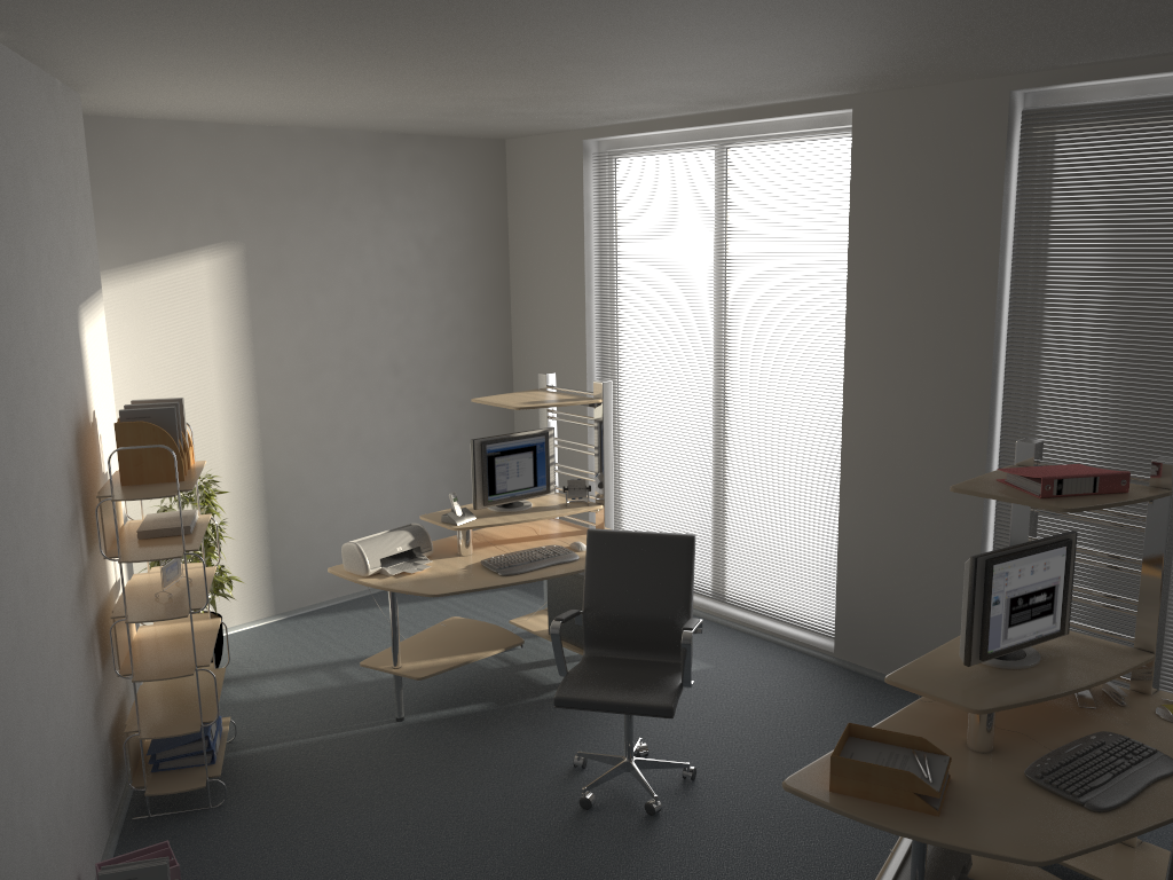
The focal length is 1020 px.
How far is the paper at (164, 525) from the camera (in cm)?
439.6
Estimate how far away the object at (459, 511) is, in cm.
527.6
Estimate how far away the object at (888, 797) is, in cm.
300.7
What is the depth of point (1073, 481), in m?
3.424
